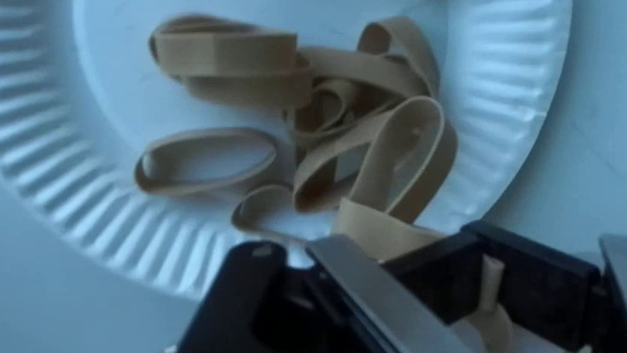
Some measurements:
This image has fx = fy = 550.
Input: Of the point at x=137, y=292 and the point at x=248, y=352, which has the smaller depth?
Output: The point at x=248, y=352.
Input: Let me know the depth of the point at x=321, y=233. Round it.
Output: Approx. 24 cm.
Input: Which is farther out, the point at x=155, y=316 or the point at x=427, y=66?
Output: The point at x=155, y=316.
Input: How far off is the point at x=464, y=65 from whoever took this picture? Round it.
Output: Approx. 22 cm.
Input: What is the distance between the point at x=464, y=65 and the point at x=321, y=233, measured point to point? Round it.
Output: Approx. 9 cm.
